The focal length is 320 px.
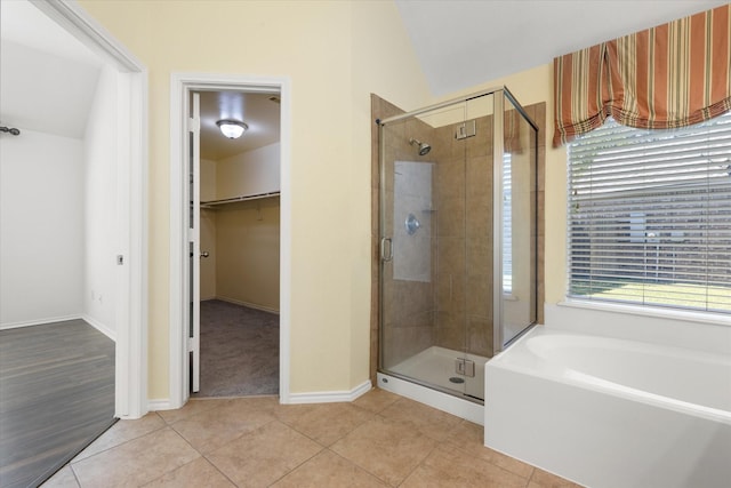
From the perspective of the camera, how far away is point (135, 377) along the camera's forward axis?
6.29ft

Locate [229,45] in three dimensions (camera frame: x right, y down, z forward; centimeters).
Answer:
(-87, -127, 203)

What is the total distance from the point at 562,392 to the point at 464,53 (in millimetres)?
2535

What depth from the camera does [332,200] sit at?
2123 millimetres

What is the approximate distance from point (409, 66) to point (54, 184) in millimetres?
4611

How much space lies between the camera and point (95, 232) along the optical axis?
150 inches

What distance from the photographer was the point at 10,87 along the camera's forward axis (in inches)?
133

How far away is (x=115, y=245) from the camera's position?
1.96m

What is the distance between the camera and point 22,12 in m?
2.62

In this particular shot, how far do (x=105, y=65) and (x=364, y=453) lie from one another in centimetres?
445

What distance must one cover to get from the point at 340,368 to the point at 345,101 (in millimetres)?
1790

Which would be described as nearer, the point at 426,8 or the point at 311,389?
the point at 311,389

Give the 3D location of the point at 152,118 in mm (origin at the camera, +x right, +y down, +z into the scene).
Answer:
(-1323, -780, 1978)

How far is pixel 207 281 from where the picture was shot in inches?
227

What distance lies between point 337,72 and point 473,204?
127 cm

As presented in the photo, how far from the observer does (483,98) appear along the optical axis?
6.53 feet

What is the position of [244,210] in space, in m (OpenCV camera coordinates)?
(-2.03, -0.56, 5.36)

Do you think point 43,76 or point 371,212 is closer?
point 371,212

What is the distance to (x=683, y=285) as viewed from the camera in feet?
6.49

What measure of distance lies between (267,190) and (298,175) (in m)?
3.05

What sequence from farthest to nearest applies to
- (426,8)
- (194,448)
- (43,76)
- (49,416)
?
1. (43,76)
2. (426,8)
3. (49,416)
4. (194,448)

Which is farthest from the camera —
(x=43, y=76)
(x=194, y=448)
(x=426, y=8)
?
(x=43, y=76)

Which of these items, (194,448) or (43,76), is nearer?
(194,448)
